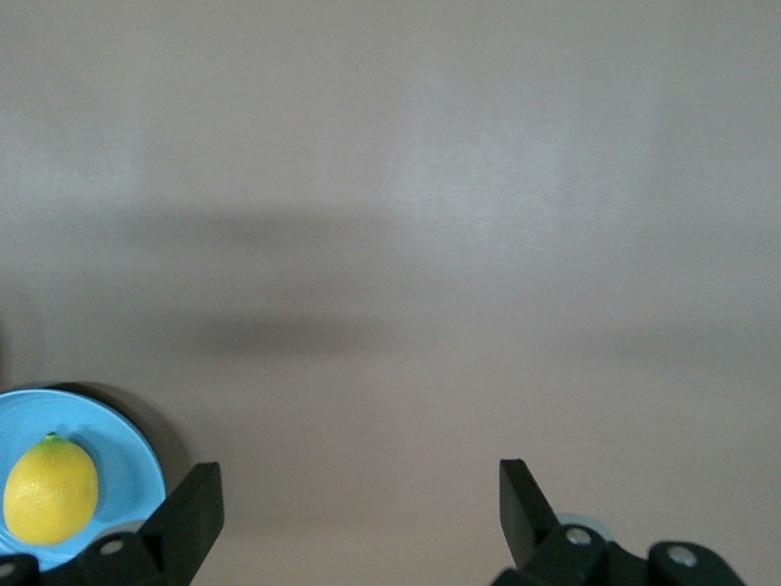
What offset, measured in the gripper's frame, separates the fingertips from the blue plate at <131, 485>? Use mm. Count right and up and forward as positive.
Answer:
(-227, -145, 252)
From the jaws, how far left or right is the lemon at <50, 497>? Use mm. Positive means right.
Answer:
-263
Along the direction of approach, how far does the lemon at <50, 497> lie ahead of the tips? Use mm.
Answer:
201
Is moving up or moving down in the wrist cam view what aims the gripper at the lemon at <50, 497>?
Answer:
down
